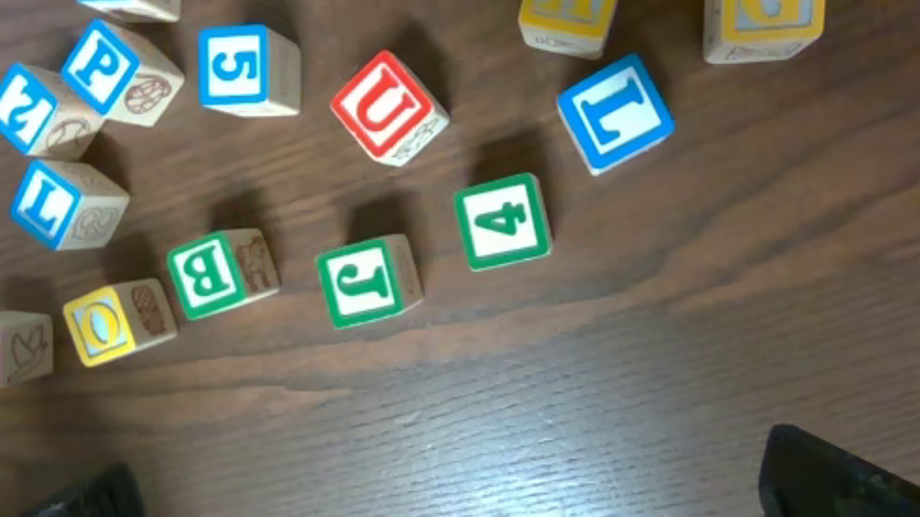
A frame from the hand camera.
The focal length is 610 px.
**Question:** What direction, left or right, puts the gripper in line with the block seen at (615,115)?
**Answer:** Right, no doubt.

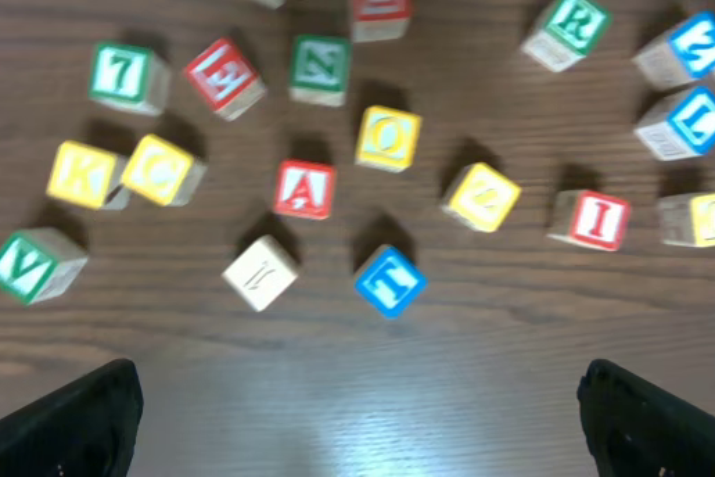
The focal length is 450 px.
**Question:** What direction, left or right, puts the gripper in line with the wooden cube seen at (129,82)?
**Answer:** Left, no doubt.

